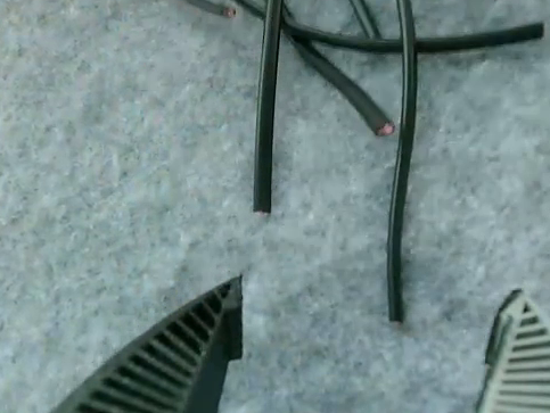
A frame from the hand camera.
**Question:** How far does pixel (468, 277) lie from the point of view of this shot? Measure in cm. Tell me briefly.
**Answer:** The camera sees pixel (468, 277) at a depth of 12.8 cm.

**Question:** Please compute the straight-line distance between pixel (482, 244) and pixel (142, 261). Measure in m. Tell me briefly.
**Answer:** The actual distance between pixel (482, 244) and pixel (142, 261) is close to 0.096 m.

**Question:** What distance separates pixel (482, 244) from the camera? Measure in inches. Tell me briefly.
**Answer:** The depth of pixel (482, 244) is 5.1 in.

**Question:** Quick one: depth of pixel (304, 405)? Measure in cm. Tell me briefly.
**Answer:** The estimated depth of pixel (304, 405) from the camera is 13.0 cm.

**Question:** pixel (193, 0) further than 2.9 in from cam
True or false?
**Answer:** true

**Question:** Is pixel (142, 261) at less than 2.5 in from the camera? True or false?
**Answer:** false

